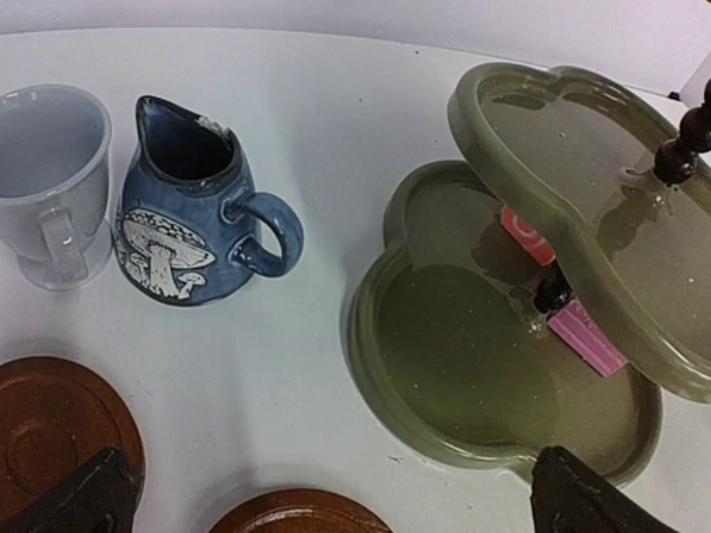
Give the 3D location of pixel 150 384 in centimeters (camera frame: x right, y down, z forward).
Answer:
(-11.0, 6.5, 23.8)

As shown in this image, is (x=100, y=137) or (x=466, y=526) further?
(x=466, y=526)

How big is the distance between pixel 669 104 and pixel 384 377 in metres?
0.79

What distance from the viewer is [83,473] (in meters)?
0.08

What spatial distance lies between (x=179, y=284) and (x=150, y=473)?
10.5cm

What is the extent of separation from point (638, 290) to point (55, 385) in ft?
0.94

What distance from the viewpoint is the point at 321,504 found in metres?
0.22

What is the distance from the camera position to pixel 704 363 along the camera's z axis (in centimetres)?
14.9

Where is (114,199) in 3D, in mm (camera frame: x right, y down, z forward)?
(-164, -44, 294)

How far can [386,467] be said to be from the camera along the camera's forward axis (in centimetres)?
24.9

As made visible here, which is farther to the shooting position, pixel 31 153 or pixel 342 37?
pixel 342 37

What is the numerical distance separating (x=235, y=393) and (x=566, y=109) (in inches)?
10.20

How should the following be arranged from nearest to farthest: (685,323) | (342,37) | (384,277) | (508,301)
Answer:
(685,323), (384,277), (508,301), (342,37)

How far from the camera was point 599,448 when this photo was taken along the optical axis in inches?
11.19

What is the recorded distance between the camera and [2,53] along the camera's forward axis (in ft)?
1.12

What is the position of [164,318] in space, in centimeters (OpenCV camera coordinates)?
(-11.0, 3.1, 26.2)

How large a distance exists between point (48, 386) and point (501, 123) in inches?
10.78

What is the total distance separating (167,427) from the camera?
22.9cm

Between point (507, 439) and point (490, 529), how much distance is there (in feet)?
0.18

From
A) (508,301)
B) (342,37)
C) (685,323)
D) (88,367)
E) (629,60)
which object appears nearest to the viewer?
(685,323)

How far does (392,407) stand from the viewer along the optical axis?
0.842 feet

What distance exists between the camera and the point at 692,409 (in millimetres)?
332

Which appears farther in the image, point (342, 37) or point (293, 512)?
point (342, 37)
